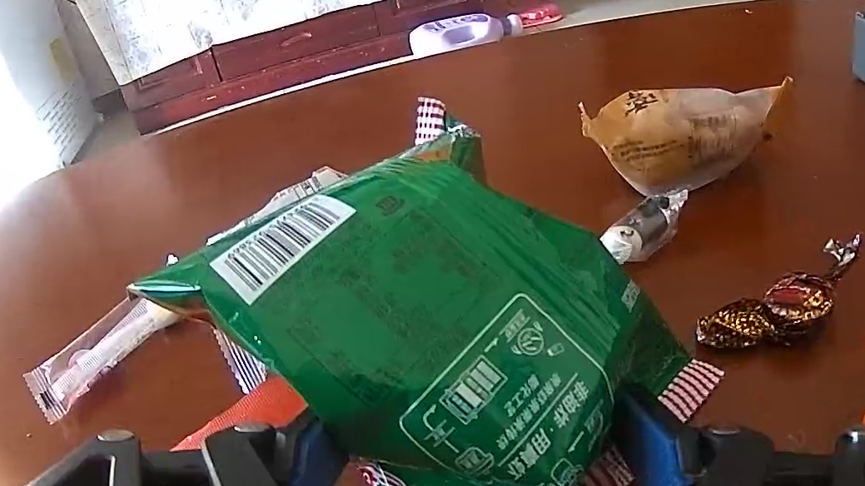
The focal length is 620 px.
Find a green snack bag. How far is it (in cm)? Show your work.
Location: (459, 334)
Endpoints: (294, 203), (589, 463)
Span in pixels = sqrt((589 - 294)^2 + (463 - 203)^2) = 393 px
Physical span: about 8.0 cm
Depth = focal length * physical span / span in pixels = 620 * 8.0 / 393 = 12.6 cm
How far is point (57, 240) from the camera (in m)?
0.345
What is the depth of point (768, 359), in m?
0.196
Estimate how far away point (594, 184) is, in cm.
29.7
